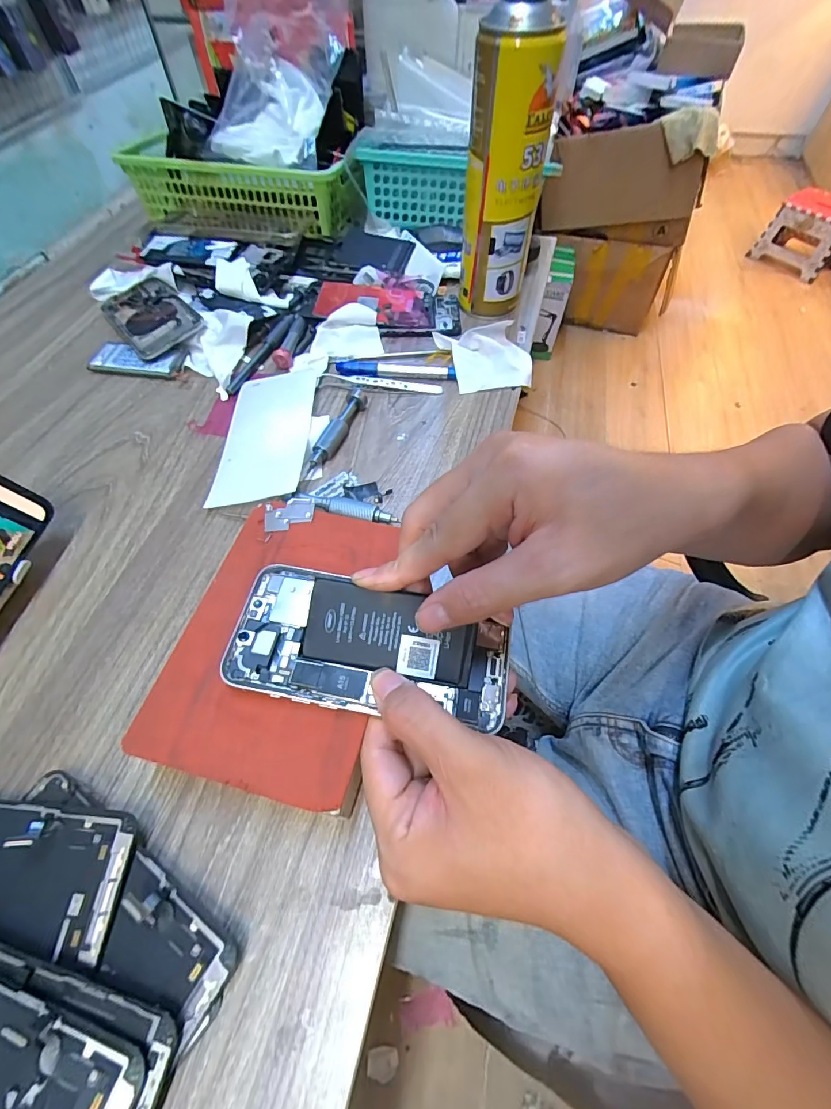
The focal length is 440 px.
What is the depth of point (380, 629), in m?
0.229
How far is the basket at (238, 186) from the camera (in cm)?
54.1
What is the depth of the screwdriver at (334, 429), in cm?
36.9
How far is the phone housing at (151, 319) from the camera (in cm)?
46.1
